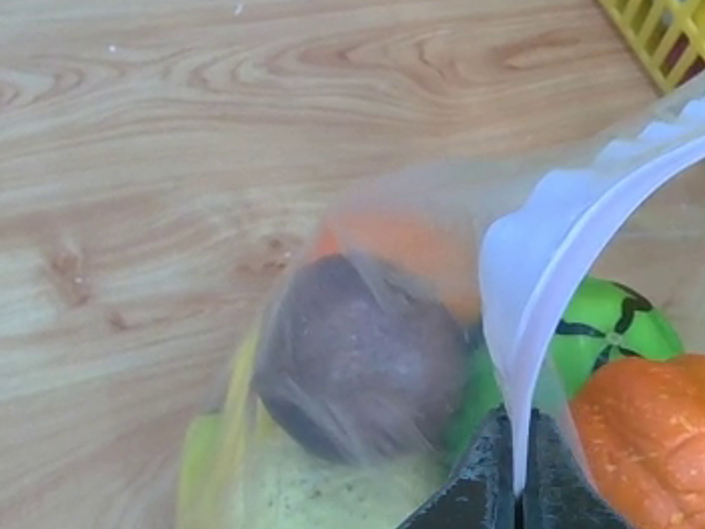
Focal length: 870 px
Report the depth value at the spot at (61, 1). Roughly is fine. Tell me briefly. 467 millimetres, roughly.
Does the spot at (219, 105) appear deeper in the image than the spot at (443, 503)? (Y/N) Y.
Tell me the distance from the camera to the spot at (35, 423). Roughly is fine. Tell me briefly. Roughly 397 millimetres.
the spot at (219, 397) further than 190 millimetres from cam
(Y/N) Y.
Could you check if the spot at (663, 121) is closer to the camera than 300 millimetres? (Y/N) Y.
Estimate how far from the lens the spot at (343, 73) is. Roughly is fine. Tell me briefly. Depth: 461 millimetres.
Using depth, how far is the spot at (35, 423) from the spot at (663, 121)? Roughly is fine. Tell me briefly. Roughly 331 millimetres in a straight line.
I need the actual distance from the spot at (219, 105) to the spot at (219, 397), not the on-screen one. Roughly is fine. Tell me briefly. About 146 millimetres, straight-line.
